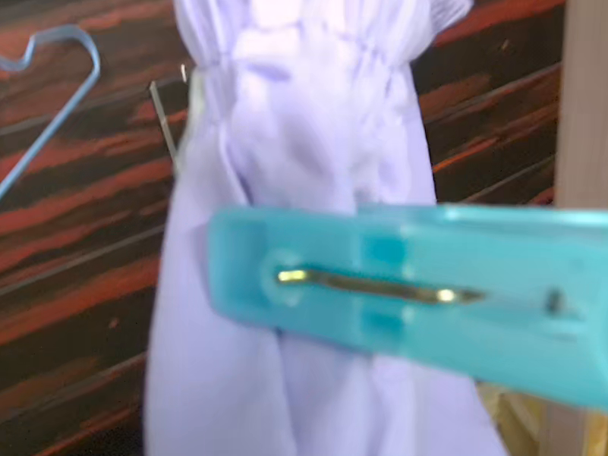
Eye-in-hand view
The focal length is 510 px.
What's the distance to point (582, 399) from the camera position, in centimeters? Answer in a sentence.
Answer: The distance from the camera to point (582, 399) is 6.4 cm.
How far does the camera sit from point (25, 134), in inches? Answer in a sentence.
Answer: The camera sees point (25, 134) at a depth of 14.0 in.
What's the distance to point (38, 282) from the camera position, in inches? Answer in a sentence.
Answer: The depth of point (38, 282) is 15.9 in.
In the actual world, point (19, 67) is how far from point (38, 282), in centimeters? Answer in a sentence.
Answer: As the crow flies, point (19, 67) to point (38, 282) is 15.7 cm.
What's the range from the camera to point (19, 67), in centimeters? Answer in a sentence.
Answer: Point (19, 67) is at a depth of 33.5 cm.
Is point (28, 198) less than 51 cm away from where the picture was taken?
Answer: Yep
